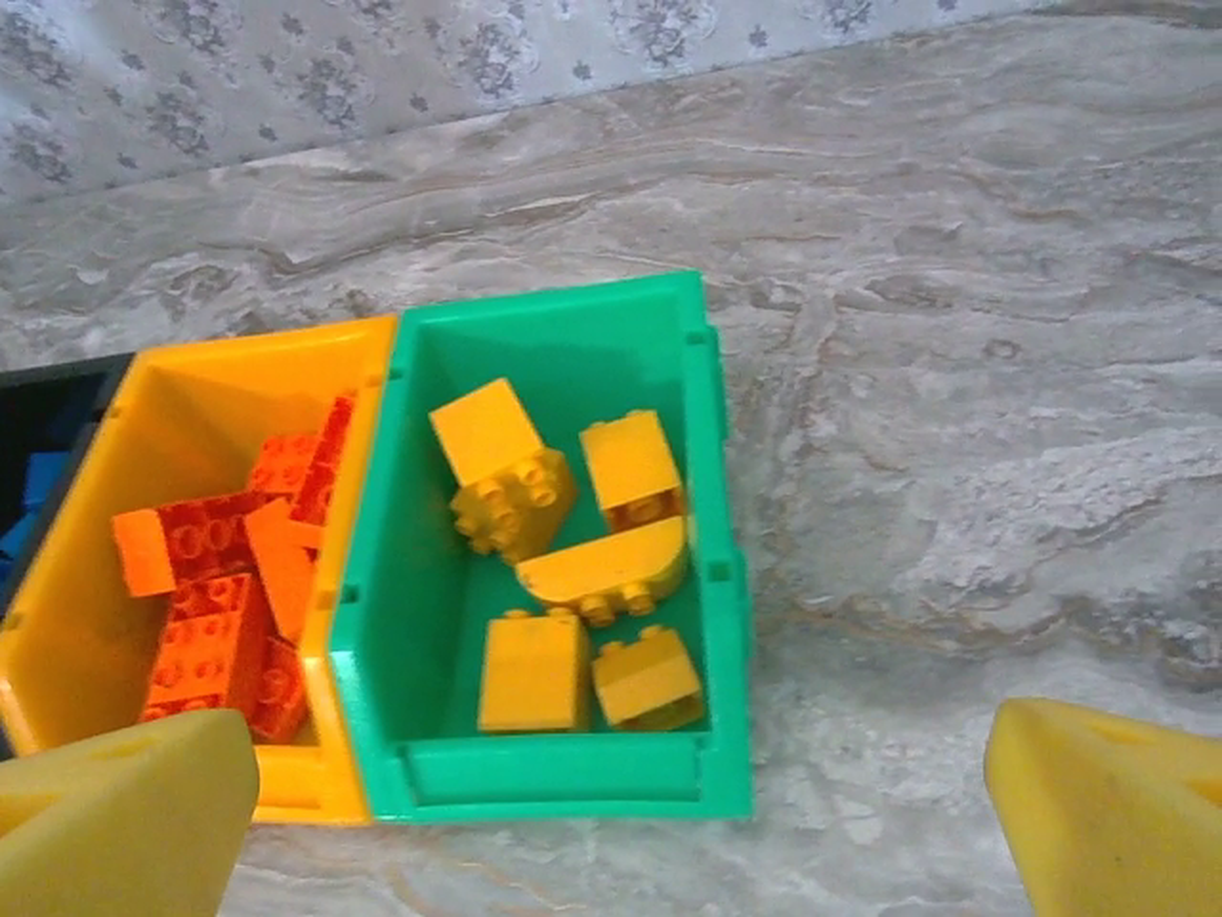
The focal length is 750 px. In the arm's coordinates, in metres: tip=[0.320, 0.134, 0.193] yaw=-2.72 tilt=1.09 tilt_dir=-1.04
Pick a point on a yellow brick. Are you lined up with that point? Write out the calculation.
Yellow brick: pixel (537, 658)
Going straight down, the gripper lands at: (742, 896)
Offset right in the picture ≈ -0.058 m
Offset up in the picture ≈ 0.070 m
Picture right, in the arm's axes = (cos(yaw), sin(yaw)) = (cos(-2.72), sin(-2.72)) = (-0.912, -0.409)
Picture up, in the arm's axes = (-sin(yaw), cos(yaw)) = (0.409, -0.912)
Move = offset right × picture right + offset up × picture up = -0.058 × (-0.912, -0.409) + 0.070 × (0.409, -0.912) = (0.082, -0.040) m
Target = tip + move = (0.320, 0.134) + (0.082, -0.040) = (0.402, 0.094) m
Distance to move = √(0.082² + (-0.040)²) = 0.091 m
Lined up (within 0.02 m)? 0.091 ≥ 0.02, so no
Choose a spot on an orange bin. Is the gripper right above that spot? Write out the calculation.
Orange bin: pixel (193, 411)
Going straight down, the gripper lands at: (742, 896)
Offset right in the picture ≈ -0.214 m
Offset up in the picture ≈ 0.188 m
Picture right, in the arm's axes = (cos(yaw), sin(yaw)) = (cos(-2.72), sin(-2.72)) = (-0.912, -0.409)
Picture up, in the arm's axes = (-sin(yaw), cos(yaw)) = (0.409, -0.912)
Move = offset right × picture right + offset up × picture up = -0.214 × (-0.912, -0.409) + 0.188 × (0.409, -0.912) = (0.272, -0.084) m
Target = tip + move = (0.320, 0.134) + (0.272, -0.084) = (0.592, 0.050) m
Distance to move = √(0.272² + (-0.084)²) = 0.285 m
Lined up (within 0.02 m)? 0.285 ≥ 0.02, so no
